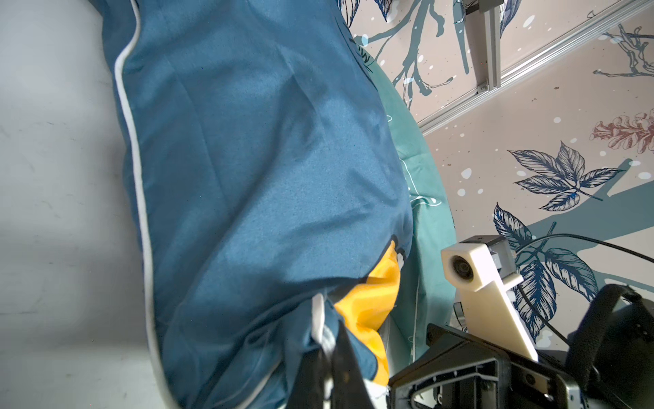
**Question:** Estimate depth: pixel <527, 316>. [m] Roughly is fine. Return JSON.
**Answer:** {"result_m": 0.59}

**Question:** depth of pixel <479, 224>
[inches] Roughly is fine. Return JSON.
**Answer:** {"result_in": 27}

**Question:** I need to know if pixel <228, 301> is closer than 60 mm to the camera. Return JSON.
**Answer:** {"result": false}

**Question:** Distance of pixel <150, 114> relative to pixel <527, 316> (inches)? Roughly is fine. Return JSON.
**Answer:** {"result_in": 33}

